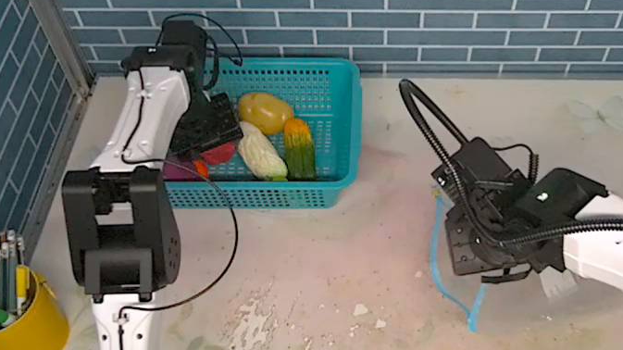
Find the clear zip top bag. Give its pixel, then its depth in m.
(485, 300), 0.814 m
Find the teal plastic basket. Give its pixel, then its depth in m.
(327, 93), 1.144 m
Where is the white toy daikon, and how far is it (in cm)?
(262, 160), 106.4 cm
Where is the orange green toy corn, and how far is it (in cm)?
(297, 143), 107.4 cm
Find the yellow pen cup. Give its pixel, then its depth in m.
(31, 343), 0.835 m
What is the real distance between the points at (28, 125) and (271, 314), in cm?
52.1
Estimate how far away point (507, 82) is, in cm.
124.3
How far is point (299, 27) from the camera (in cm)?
118.4
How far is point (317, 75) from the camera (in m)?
1.12
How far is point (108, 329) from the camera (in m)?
0.67
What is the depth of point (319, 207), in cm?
103.7
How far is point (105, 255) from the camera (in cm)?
66.9
